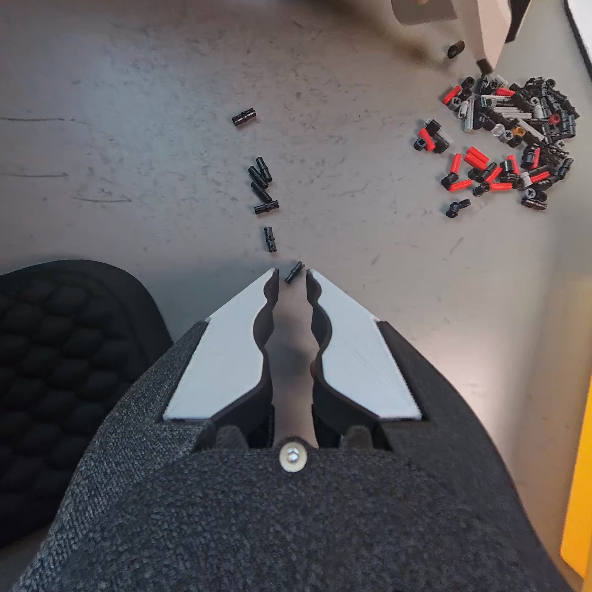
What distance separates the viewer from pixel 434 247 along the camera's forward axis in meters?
0.170

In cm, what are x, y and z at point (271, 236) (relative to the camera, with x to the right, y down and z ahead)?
(-1.6, -3.7, 15.6)

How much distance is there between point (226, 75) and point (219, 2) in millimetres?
57

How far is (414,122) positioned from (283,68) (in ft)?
0.330

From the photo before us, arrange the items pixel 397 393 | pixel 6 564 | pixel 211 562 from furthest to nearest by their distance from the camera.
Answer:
pixel 6 564, pixel 397 393, pixel 211 562

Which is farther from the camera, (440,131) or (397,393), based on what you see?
(440,131)

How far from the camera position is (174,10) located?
172mm

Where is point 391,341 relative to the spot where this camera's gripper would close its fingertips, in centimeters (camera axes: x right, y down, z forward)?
(3.3, 3.0, -6.7)

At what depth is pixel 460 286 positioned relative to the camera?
0.553ft

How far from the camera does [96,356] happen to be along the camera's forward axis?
0.127 m

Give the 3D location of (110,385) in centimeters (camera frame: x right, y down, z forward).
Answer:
(-9.4, 4.6, 12.6)

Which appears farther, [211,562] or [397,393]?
[397,393]

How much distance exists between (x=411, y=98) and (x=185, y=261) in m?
0.197

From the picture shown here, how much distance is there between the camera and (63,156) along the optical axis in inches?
6.10

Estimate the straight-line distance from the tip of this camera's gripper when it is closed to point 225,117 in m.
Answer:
0.117

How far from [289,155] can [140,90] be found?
10.6 cm

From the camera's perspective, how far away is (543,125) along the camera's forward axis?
183mm

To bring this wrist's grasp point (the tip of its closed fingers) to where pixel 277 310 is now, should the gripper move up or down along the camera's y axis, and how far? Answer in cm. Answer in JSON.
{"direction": "down", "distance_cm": 2.4}

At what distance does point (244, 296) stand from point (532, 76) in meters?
0.279

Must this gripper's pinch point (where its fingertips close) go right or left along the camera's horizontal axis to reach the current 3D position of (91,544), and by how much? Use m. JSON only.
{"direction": "left", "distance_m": 0.033}

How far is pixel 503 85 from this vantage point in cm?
18.2

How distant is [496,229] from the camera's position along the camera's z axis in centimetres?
17.6

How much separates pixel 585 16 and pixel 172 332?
0.391 metres

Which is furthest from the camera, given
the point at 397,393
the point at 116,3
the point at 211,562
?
the point at 116,3

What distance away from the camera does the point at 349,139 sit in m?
0.173

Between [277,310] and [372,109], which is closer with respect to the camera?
[277,310]

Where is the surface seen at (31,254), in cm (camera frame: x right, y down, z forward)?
(-15.7, -2.5, 14.7)
